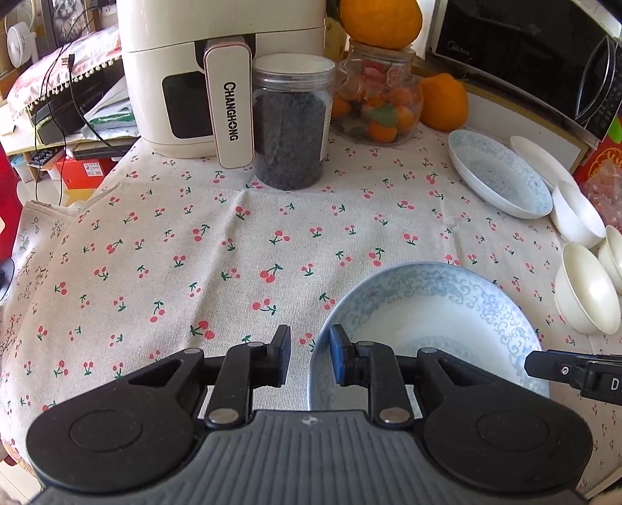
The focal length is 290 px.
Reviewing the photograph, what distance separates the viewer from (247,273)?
0.700ft

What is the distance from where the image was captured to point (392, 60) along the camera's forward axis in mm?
255

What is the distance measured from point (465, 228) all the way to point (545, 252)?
0.13 meters

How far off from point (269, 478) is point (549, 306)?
308 mm

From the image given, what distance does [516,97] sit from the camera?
1.315 feet

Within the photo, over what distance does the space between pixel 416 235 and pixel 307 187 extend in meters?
0.11

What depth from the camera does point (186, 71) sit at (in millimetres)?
202

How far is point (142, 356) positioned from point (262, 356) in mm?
121

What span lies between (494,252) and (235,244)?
0.811 ft

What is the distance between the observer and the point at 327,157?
30.7cm

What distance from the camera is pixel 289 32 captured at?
20.4 centimetres

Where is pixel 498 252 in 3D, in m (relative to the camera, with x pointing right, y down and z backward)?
(0.195, -0.011, -0.249)

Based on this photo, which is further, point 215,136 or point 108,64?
point 108,64

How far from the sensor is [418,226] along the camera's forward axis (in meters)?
0.25

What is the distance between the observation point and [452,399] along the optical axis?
61 millimetres

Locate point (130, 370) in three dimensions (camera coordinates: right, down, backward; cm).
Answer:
(-12.0, 7.2, -15.9)

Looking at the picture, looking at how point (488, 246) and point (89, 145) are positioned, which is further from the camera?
point (89, 145)

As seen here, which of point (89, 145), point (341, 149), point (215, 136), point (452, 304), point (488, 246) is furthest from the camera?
point (89, 145)

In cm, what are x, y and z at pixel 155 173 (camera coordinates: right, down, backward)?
(-16.8, -9.9, -27.6)

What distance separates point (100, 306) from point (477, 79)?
0.67m

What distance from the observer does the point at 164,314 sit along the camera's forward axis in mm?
186

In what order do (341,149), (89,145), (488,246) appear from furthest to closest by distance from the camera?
(89,145), (341,149), (488,246)

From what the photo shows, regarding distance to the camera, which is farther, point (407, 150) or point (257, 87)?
point (407, 150)
